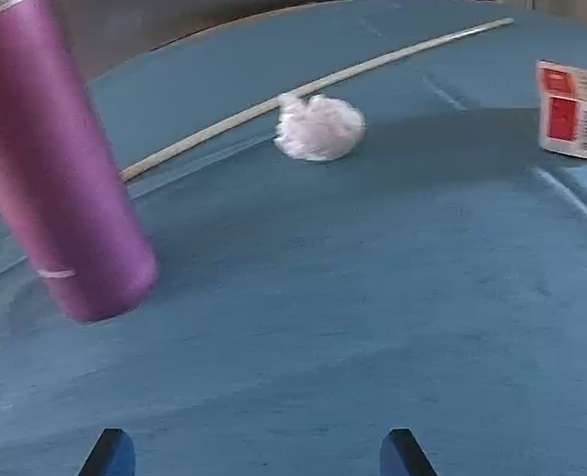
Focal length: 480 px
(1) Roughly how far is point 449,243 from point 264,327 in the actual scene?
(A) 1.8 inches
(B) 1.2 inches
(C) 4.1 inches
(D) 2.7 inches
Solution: C
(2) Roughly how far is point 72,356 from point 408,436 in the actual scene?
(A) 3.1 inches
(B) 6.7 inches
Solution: B
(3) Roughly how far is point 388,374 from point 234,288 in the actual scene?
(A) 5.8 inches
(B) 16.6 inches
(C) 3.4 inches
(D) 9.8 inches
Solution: C
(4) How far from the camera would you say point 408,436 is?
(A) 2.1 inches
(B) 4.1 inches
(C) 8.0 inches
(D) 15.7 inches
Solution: B
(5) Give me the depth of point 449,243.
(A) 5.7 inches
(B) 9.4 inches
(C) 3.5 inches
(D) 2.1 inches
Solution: B
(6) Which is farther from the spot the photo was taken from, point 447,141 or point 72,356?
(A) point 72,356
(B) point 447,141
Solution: B
